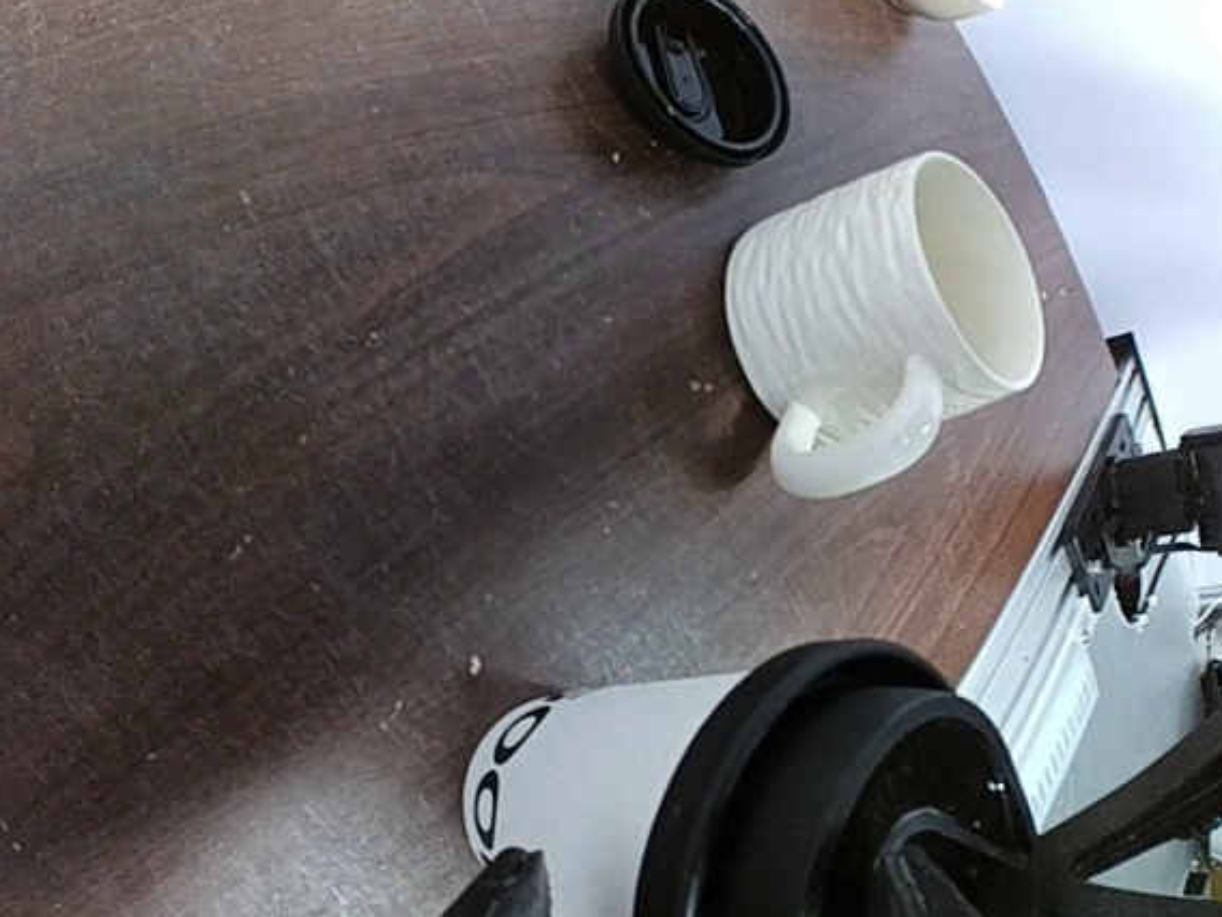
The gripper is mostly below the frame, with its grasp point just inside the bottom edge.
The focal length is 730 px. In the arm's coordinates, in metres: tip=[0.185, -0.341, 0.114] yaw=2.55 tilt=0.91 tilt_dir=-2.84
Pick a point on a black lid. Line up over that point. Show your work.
Black lid: at (700, 80)
Where the gripper would land: (712, 888)
Offset right in the picture ≈ 0.066 m
Offset up in the picture ≈ 0.267 m
Picture right, in the arm's axes = (cos(yaw), sin(yaw)) = (cos(2.55), sin(2.55)) = (-0.830, 0.558)
Picture up, in the arm's axes = (-sin(yaw), cos(yaw)) = (-0.558, -0.830)
Move = offset right × picture right + offset up × picture up = 0.066 × (-0.830, 0.558) + 0.267 × (-0.558, -0.830) = (-0.204, -0.185) m
Target = tip + move = (0.185, -0.341) + (-0.204, -0.185) = (-0.019, -0.526) m
Distance to move = √((-0.204)² + (-0.185)²) = 0.275 m
Lined up already (within 0.02 m)? 0.275 ≥ 0.02, so no
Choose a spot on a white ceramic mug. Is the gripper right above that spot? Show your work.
White ceramic mug: at (883, 302)
Where the gripper would land: (712, 888)
Offset right in the picture ≈ 0.097 m
Offset up in the picture ≈ 0.143 m
Picture right, in the arm's axes = (cos(yaw), sin(yaw)) = (cos(2.55), sin(2.55)) = (-0.830, 0.558)
Picture up, in the arm's axes = (-sin(yaw), cos(yaw)) = (-0.558, -0.830)
Move = offset right × picture right + offset up × picture up = 0.097 × (-0.830, 0.558) + 0.143 × (-0.558, -0.830) = (-0.160, -0.065) m
Target = tip + move = (0.185, -0.341) + (-0.160, -0.065) = (0.025, -0.406) m
Distance to move = √((-0.160)² + (-0.065)²) = 0.173 m
Lined up (within 0.02 m)? 0.173 ≥ 0.02, so no
